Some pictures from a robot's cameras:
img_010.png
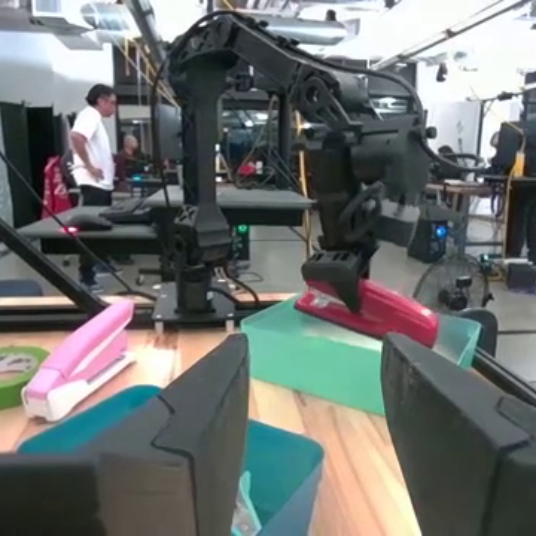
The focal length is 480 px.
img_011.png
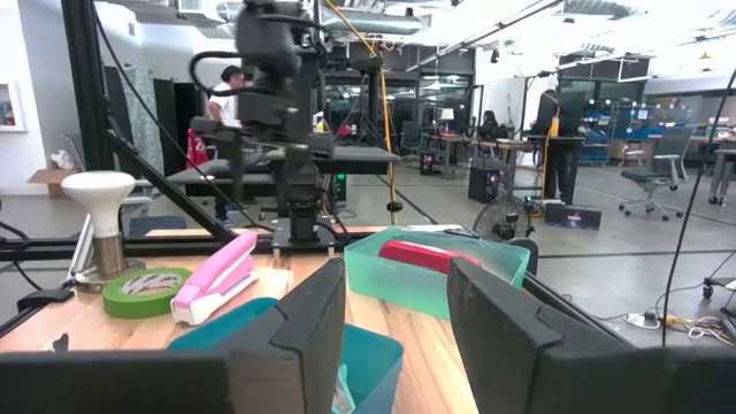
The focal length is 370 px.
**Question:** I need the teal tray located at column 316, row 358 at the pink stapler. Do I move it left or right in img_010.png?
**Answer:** Left.

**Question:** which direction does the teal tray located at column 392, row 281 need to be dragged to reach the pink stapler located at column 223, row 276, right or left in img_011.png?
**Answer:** Left.

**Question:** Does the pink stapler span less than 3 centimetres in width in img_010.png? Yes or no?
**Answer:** No.

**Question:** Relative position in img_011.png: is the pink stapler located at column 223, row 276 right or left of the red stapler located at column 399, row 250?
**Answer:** Left.

